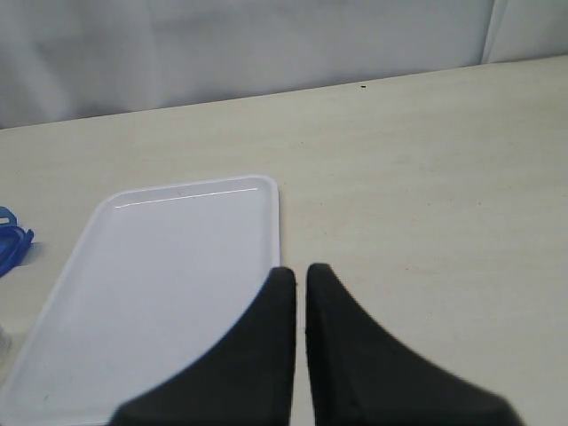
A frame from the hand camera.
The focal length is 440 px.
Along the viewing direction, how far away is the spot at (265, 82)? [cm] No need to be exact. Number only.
67
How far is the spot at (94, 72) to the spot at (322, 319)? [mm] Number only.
668
